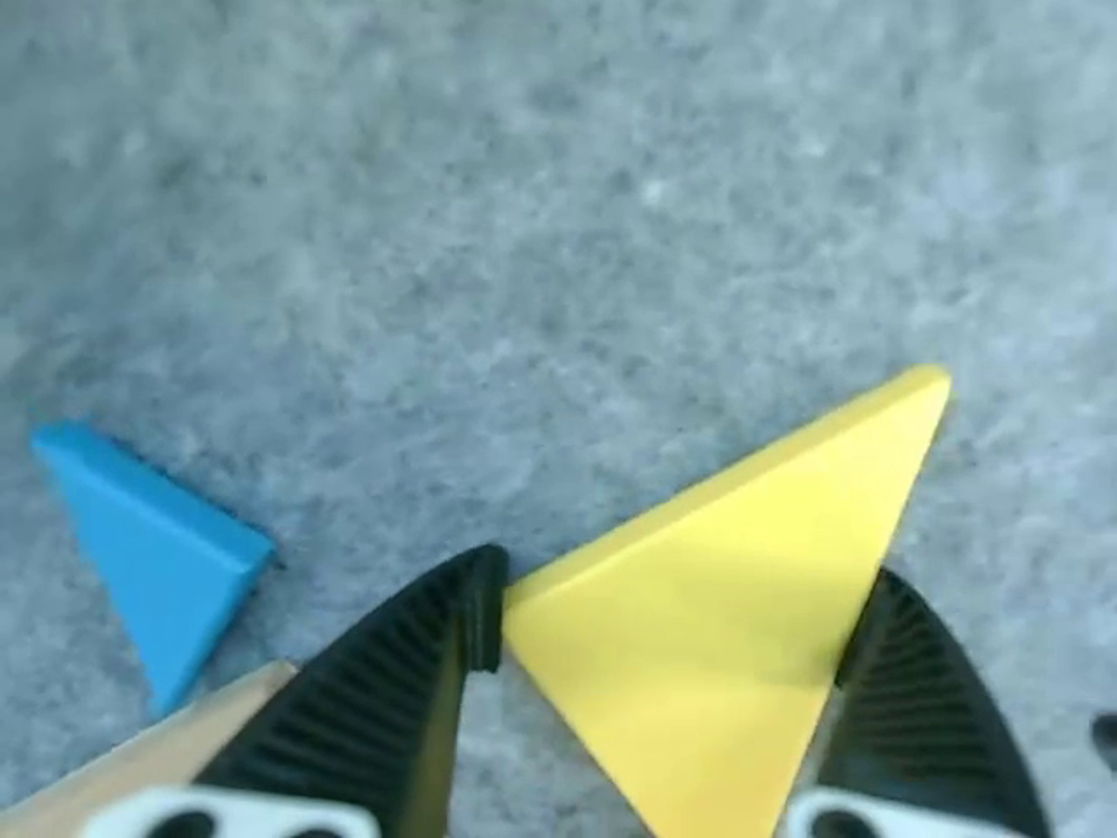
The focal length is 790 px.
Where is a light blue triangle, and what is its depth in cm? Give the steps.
Location: (177, 563)
Edges: (100, 572), (227, 515)
Span in the image = sqrt((227 - 100)^2 + (572 - 515)^2) = 139 px
Physical span ≈ 1.9 cm
Depth = focal length * physical span / span in the image = 790 * 1.9 / 139 = 10.8 cm
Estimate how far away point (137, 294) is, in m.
0.108
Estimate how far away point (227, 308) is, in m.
0.107
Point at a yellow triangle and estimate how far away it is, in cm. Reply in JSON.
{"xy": [685, 638], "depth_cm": 10.9}
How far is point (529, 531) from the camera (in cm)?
11.6
